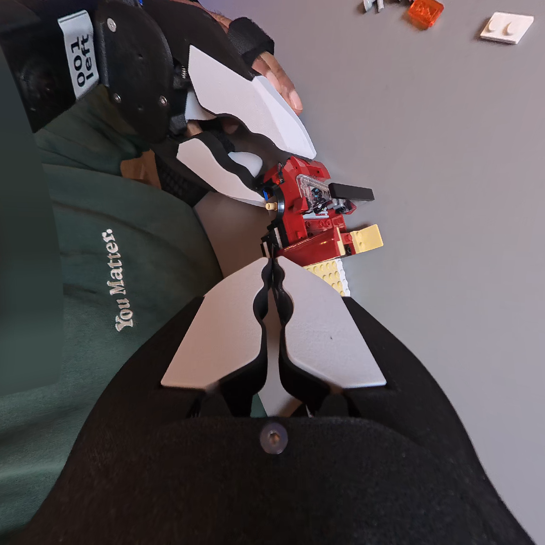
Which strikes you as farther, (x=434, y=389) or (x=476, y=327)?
(x=476, y=327)

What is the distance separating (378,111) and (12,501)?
391 millimetres

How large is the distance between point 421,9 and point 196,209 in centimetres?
30.8

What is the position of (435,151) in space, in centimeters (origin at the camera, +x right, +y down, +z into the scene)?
(9.5, -7.1, 13.6)

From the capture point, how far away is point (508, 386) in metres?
0.132

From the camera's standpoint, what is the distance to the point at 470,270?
0.134 metres

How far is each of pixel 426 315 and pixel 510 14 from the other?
153mm

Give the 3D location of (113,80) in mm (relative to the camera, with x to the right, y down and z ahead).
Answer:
(-110, -132, 164)

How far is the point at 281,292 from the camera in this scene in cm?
10.2

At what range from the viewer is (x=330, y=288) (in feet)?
0.330

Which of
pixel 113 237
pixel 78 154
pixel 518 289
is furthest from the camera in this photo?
pixel 78 154

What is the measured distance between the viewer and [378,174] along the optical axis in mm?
161

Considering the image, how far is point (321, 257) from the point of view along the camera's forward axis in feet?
0.424

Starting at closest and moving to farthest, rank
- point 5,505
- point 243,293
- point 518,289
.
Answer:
point 243,293 < point 518,289 < point 5,505

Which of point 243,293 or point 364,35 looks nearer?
point 243,293

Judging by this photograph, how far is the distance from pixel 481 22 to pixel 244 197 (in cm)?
15.7

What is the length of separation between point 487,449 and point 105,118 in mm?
523

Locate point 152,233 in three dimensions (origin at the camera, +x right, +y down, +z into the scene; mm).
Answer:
(-159, -52, 312)

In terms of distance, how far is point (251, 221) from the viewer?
0.271 meters

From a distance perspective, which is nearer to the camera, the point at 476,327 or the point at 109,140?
the point at 476,327

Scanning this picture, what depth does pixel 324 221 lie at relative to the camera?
0.550 feet

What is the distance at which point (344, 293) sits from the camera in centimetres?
18.8

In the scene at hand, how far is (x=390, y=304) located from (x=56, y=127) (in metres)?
0.431
